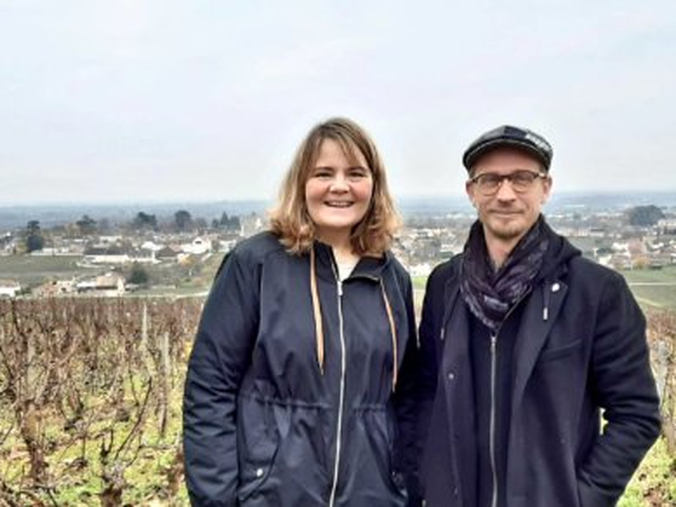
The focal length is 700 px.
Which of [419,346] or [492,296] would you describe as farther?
[419,346]

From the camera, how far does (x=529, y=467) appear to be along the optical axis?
5.92ft

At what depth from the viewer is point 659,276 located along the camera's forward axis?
129 feet

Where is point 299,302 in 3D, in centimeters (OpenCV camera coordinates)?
(-10, 14, 192)

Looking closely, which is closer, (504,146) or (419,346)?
(504,146)

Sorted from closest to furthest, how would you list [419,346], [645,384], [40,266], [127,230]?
[645,384] → [419,346] → [40,266] → [127,230]

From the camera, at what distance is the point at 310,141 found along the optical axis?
77.5 inches

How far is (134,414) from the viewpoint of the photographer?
8.90 meters

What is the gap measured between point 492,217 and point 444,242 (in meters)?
6.10

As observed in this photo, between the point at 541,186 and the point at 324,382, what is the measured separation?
79cm

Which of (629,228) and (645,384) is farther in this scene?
(629,228)

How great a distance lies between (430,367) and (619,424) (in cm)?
57

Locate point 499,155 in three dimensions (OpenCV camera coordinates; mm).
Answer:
(431, -261, 1851)

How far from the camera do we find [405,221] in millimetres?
2249

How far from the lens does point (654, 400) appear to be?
5.94 ft

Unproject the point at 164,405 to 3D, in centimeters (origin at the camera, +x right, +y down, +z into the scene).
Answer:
(-186, 163, 751)

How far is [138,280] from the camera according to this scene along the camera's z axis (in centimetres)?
3439

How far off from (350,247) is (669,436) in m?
6.42

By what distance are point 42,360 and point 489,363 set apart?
219 inches

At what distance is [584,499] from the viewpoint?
1.82 m

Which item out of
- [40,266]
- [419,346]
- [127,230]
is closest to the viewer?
[419,346]

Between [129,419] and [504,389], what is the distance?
7.51 m

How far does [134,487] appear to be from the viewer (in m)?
5.79
